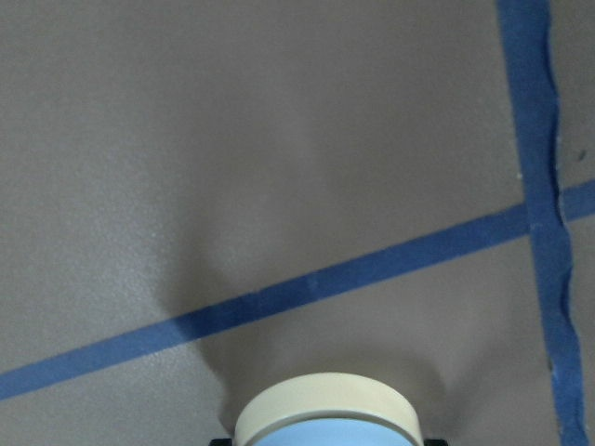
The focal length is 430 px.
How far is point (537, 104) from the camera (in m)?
0.109
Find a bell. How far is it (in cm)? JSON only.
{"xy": [326, 415], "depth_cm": 12.9}
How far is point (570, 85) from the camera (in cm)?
10.7
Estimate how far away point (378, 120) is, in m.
0.110
